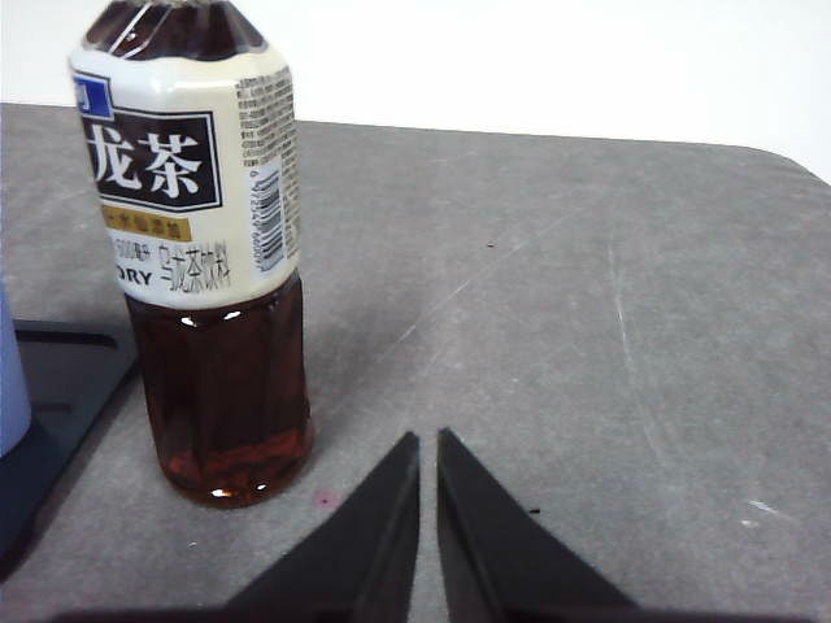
1. Should the hand be moved left or right to match up with the bottle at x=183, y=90?
left
2. Looking down the gripper's axis, how far ahead of the tips is the bottle? Use centimeters.
approx. 5.5 centimeters
3. In the picture from the camera on the wrist, what's the up/down difference between the bottle and the gripper's direction line? Use centimeters.
up: 7.0 centimeters
